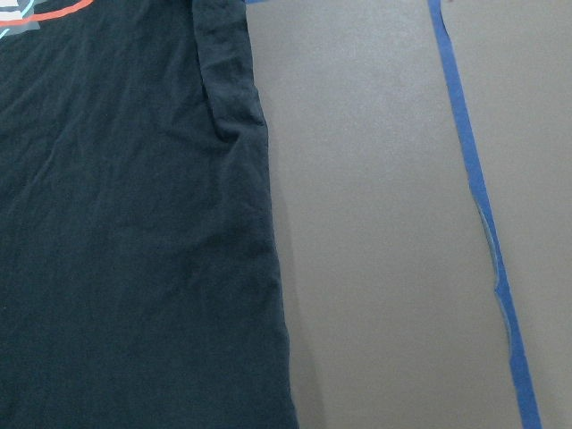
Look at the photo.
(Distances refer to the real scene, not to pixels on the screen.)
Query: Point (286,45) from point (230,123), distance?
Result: Approx. 3.2 in.
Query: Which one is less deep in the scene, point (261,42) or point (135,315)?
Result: Point (135,315).
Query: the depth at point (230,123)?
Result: Approx. 11.8 in.
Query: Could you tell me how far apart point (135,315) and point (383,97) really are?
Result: Approx. 9.0 in.
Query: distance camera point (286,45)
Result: Approx. 12.7 in.
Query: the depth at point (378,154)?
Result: Approx. 11.2 in.
